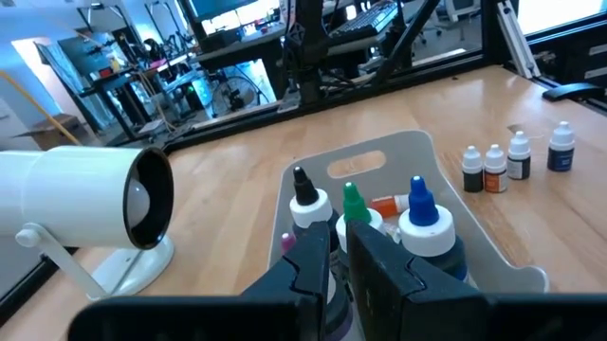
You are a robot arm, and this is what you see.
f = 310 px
If one arm comes in from the left edge of the photo and another from the right, which arm is nearer to the blue-tipped bottle at 431,241, right or left? Answer in JSON. -> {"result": "right"}
Would a left-to-right scan of this photo reach the black-tipped bottle at 310,206 before the blue-tipped bottle at 431,241? Answer in JSON. -> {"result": "yes"}
Which side of the photo is the tray at 405,147 not on, right or left? Answer in JSON. -> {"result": "left"}
